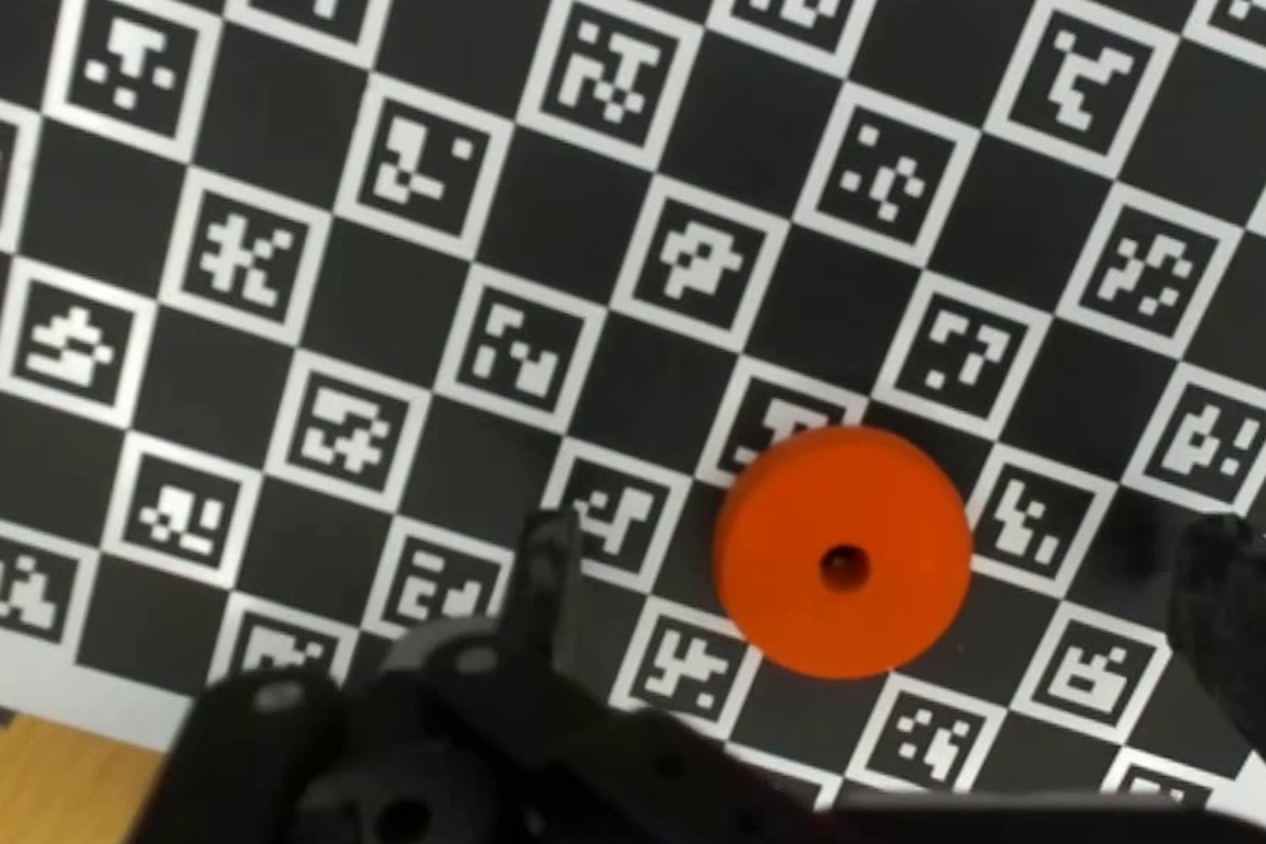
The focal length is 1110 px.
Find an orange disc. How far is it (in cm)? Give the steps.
Location: (842, 633)
Opposite edges: (712, 552), (973, 552)
Span in pixels = 973 - 712 = 261 px
Real span ≈ 3.7 cm
Depth = focal length × real span / span in pixels = 1110 × 3.7 / 261 = 15.7 cm
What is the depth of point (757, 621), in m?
0.16
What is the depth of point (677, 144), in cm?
15.0
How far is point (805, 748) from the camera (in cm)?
17.6
